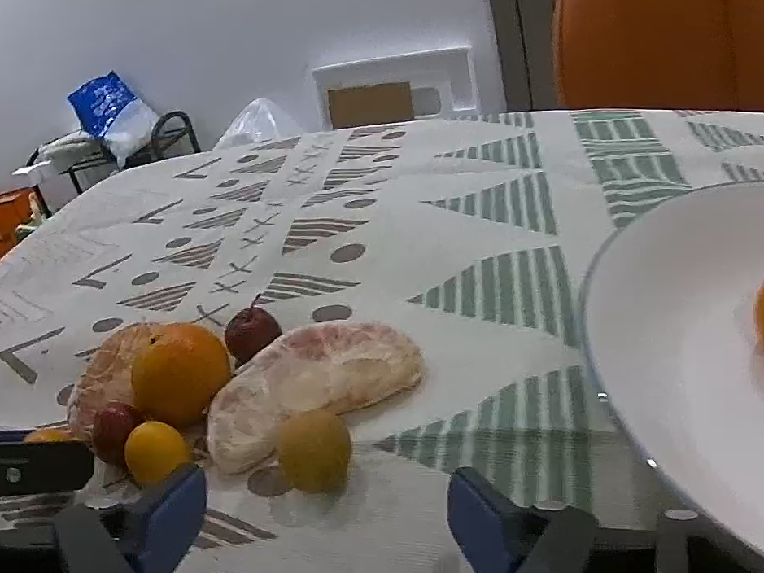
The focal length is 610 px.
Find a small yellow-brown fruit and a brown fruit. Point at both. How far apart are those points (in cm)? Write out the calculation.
Small yellow-brown fruit: pixel (314, 445), depth ≈ 19.4 cm
Brown fruit: pixel (115, 419), depth ≈ 22.7 cm
Gap in the image plane ≈ 7.9 cm
Depth gap = 22.7 - 19.4 = 3.3 cm
Straight-line distance = √(gap in the image plane² + depth gap²) = √(7.9² + 3.3²) = 8.6 cm
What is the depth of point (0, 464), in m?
0.166
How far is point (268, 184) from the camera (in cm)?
43.8
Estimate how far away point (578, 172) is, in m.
0.329
